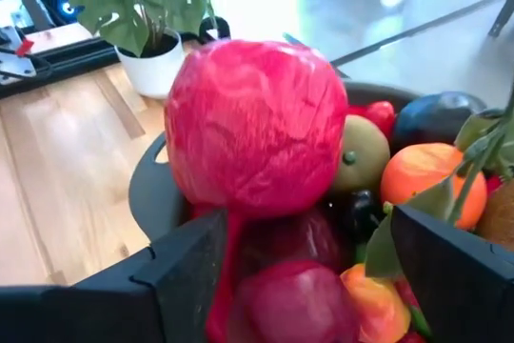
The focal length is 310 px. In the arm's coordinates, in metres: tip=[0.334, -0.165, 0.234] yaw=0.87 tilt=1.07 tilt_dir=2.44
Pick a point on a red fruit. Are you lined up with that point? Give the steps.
Red fruit: pixel (292, 309)
Where the gripper would land, going straight down: (311, 264)
Error right in the picture ≈ -0.008 m
Error up in the picture ≈ -0.028 m
Picture right, in the arm's axes = (cos(yaw), sin(yaw)) = (cos(0.87), sin(0.87)) = (0.645, 0.764)
Picture up, in the arm's axes = (-sin(yaw), cos(yaw)) = (-0.764, 0.645)
Move = error right × picture right + error up × picture up = -0.008 × (0.645, 0.764) + (-0.028) × (-0.764, 0.645) = (0.016, -0.024) m
New position = tip + move = (0.334, -0.165) + (0.016, -0.024) = (0.350, -0.189) m
Length of the move = √(0.016² + (-0.024)²) = 0.029 m
Lined up (within 0.02 m)? 0.029 ≥ 0.02, so no
